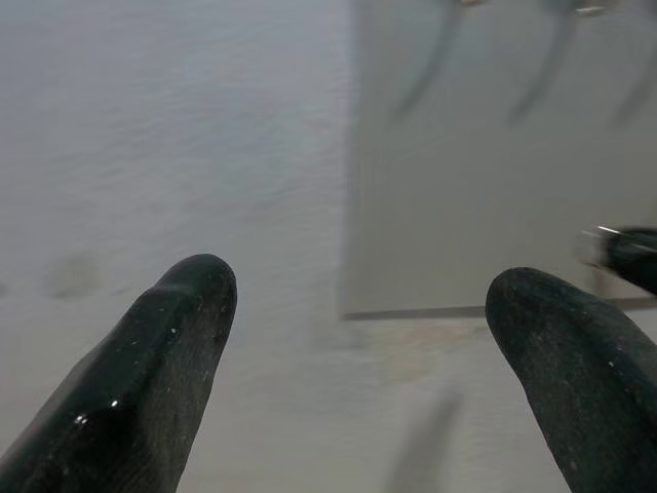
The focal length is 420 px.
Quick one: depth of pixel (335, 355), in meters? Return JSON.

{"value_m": 0.237}

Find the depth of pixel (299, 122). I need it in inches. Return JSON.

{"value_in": 7.3}

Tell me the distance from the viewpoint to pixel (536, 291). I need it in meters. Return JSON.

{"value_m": 0.085}

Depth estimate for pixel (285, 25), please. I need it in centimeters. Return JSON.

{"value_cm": 17.1}

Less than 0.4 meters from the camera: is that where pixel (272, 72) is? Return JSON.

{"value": true}

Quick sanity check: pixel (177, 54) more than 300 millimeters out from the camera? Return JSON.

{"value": false}

